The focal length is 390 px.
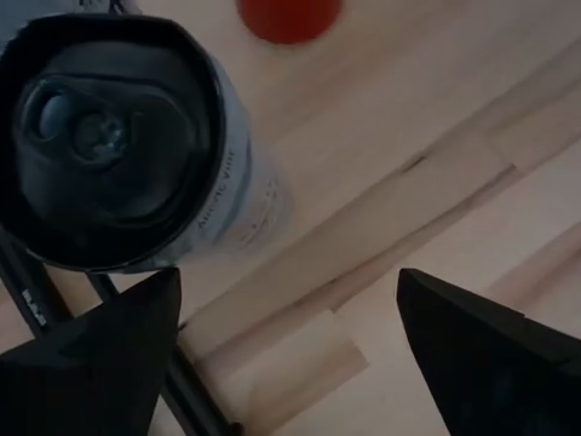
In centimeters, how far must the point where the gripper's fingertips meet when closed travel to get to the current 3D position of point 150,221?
4.8

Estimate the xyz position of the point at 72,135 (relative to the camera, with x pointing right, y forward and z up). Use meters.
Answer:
(-0.044, 0.075, 0.017)

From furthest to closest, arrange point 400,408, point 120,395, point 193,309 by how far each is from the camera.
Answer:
point 400,408 → point 193,309 → point 120,395

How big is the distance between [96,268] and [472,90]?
0.224 m

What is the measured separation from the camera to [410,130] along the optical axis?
0.229 metres

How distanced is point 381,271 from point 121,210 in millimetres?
215

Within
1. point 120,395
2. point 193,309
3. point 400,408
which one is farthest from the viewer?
point 400,408

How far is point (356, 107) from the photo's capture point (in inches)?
9.12

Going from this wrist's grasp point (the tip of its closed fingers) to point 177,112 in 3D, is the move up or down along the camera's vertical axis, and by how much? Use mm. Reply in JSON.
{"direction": "up", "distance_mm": 41}

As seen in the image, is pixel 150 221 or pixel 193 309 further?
pixel 193 309

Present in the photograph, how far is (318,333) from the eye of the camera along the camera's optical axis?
265mm

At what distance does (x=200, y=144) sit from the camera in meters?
0.078

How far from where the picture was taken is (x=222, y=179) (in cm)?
7.9

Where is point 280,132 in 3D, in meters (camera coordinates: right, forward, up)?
(-0.007, 0.233, 0.050)

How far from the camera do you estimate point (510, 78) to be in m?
0.229

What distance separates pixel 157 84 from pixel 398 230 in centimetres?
21.8

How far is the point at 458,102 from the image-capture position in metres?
0.230

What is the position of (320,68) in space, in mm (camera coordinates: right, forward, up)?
(17, 234, 89)

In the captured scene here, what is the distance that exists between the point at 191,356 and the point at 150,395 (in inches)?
7.85

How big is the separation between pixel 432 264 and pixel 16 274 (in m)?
0.287

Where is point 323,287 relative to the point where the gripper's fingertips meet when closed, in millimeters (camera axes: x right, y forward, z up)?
(20, 158, -27)

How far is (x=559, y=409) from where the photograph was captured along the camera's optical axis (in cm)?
6.1

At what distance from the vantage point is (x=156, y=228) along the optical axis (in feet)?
0.260

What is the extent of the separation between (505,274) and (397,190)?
0.285ft

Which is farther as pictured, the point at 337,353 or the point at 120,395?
the point at 337,353

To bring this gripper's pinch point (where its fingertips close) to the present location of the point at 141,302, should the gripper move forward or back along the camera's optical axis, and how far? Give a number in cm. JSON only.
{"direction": "back", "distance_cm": 3.3}

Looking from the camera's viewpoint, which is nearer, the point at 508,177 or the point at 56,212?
the point at 56,212
